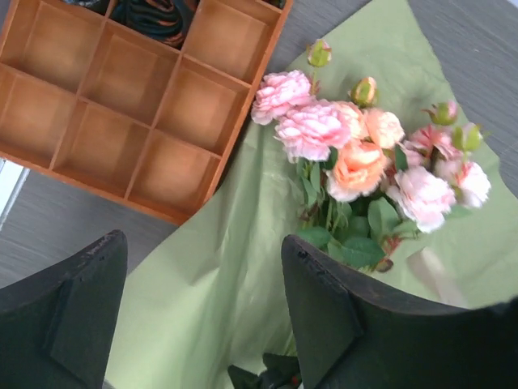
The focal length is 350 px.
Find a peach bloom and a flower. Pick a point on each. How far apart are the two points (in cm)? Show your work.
Peach bloom: at (384, 127), depth ≈ 38.4 cm
Flower: at (422, 192), depth ≈ 36.2 cm
Difference in the image plane ≈ 7.7 cm
Depth difference = 38.4 − 36.2 = 2.2 cm
Distance = √(difference in the image plane² + depth difference²) = √(7.7² + 2.2²) = 8.0 cm
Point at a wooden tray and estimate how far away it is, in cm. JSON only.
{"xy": [112, 109], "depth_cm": 40.7}
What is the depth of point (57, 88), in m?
0.37
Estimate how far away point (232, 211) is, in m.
0.38
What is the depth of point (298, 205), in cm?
44.4
